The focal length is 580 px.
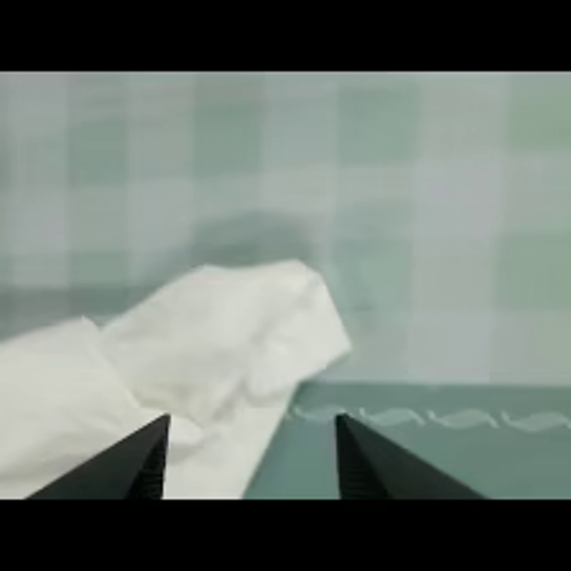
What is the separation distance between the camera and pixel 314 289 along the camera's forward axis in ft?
1.025

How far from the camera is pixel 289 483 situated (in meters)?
0.328

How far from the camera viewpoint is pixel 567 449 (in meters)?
0.285

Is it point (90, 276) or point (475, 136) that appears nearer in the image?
point (475, 136)

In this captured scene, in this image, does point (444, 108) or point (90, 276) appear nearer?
point (444, 108)

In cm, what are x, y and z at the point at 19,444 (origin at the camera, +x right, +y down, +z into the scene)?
(-13.4, 7.4, 34.3)

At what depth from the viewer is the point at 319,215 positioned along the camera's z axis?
12.11 inches

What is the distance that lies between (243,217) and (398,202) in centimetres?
8.2

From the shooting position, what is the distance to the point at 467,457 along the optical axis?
0.298m

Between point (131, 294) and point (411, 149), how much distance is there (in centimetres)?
17.4

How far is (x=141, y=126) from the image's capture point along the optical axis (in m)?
0.331

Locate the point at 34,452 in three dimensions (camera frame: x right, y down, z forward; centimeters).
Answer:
(-12.4, 7.8, 34.1)

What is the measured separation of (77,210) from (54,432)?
13.1cm

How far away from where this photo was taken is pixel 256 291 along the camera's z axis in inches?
12.67

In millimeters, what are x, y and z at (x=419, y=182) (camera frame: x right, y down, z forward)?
(86, -68, 292)

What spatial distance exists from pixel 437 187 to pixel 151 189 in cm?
15.5

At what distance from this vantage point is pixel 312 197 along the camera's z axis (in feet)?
1.009

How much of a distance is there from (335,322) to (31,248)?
191mm

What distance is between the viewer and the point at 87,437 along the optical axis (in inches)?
13.21

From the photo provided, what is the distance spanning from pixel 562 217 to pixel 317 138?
12.4 cm
